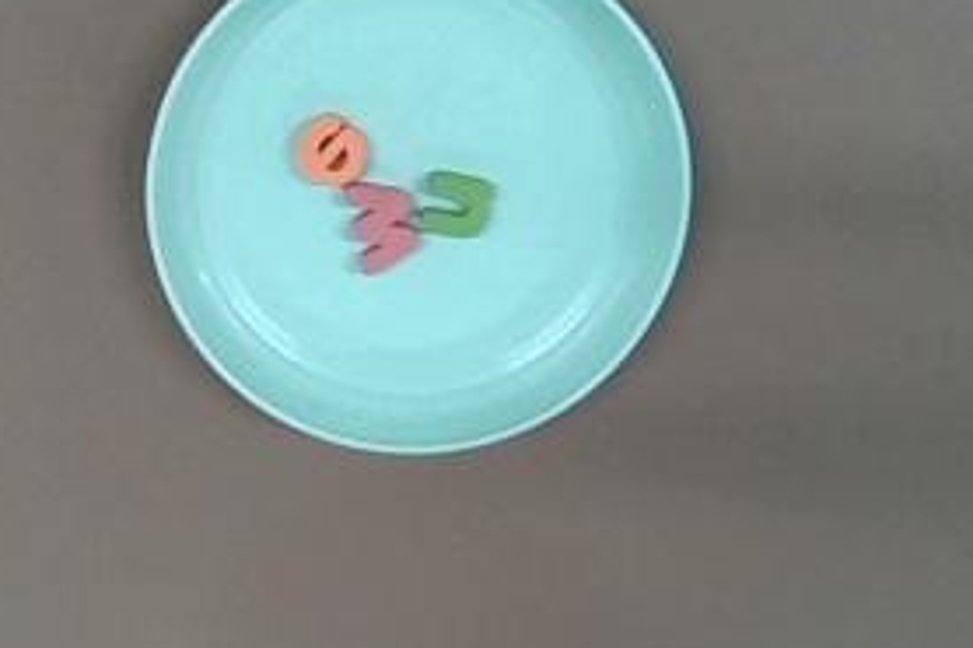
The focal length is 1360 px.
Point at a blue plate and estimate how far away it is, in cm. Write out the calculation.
Pixel: (477, 61)
Edge pixels: (148, 189), (687, 189)
Size in pixels = 687 − 148 = 539 px
Real size ≈ 19.7 cm
Distance = focal length × real size ÷ size in pixels = 1360 × 19.7 ÷ 539 = 49.7 cm
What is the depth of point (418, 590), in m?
0.581
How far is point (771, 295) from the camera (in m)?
0.530
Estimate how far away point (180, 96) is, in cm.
48.3
